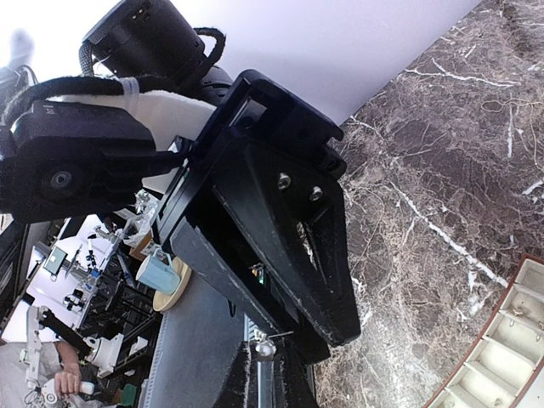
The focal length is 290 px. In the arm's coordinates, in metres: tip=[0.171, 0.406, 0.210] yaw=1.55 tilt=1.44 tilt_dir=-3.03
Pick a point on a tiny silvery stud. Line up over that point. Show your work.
Tiny silvery stud: pixel (265, 343)
Where the gripper would land: (430, 400)
Error right in the picture: about 0.008 m (as if seen from straight overhead; perspective puts the point's pixel left of the landing spot)
Error up in the picture: about -0.002 m
Picture right, in the arm's axes = (cos(yaw), sin(yaw)) = (cos(1.55), sin(1.55)) = (0.021, 1.000)
Picture up, in the arm's axes = (-sin(yaw), cos(yaw)) = (-1.000, 0.021)
Move = error right * picture right + error up * picture up = 0.008 * (0.021, 1.000) + (-0.002) * (-1.000, 0.021) = (0.002, 0.008) m
Goal = tip + move = (0.171, 0.406) + (0.002, 0.008) = (0.173, 0.414) m
Distance to move = sqrt(0.002^2 + 0.008^2) = 0.008 m
Already lined up (within 0.02 m)? 0.008 < 0.02, so yes
